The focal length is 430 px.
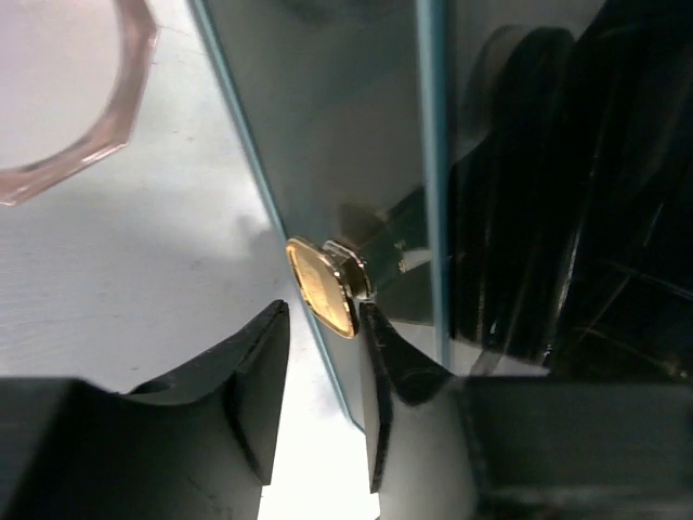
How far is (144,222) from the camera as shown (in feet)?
0.44

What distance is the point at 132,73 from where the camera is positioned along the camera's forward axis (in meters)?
0.09

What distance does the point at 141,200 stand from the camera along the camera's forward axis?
13.2 centimetres

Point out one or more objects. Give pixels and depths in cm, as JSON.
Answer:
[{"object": "gold knob", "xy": [321, 287], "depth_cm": 14.1}, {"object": "pinkish jar", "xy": [49, 98], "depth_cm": 10.1}]

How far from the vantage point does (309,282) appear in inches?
5.77

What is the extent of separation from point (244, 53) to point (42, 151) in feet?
0.19

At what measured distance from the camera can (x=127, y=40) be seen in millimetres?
90

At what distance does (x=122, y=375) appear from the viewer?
0.501 feet

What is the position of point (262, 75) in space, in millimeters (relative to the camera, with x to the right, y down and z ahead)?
(-21, -53, 119)

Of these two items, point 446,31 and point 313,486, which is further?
point 313,486

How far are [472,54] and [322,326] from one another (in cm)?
15.5

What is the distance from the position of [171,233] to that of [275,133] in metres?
0.05

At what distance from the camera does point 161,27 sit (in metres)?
0.12

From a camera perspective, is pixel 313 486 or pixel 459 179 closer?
pixel 459 179

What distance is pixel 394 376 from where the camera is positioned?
0.08 m

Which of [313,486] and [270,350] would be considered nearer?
[270,350]

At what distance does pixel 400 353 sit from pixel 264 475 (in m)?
0.05

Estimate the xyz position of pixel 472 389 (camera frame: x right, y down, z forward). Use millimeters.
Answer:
(11, 10, 34)
